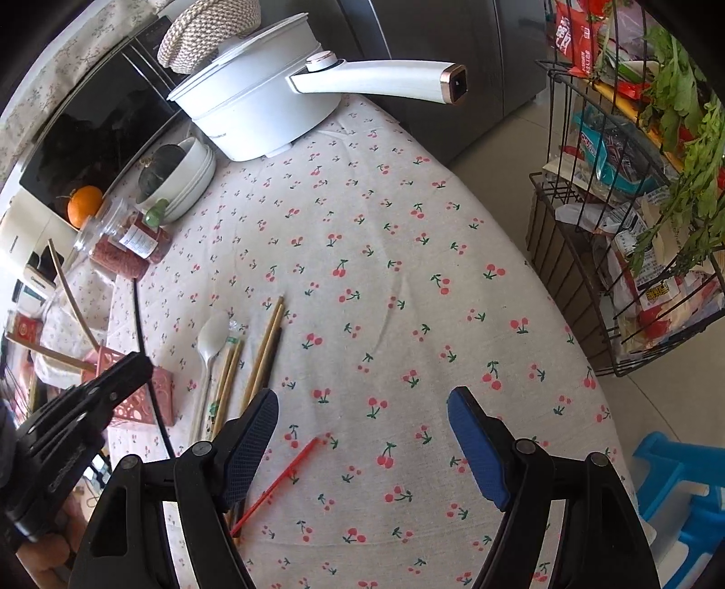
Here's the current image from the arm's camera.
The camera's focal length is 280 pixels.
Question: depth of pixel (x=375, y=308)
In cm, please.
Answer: About 21.0 centimeters

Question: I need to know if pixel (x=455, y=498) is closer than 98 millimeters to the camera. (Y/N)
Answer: N

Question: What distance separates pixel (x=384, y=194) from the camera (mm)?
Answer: About 250 millimeters

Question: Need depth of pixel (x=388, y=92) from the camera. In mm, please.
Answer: About 195 millimeters

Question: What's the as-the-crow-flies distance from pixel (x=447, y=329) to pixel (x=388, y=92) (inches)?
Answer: About 8.7 inches

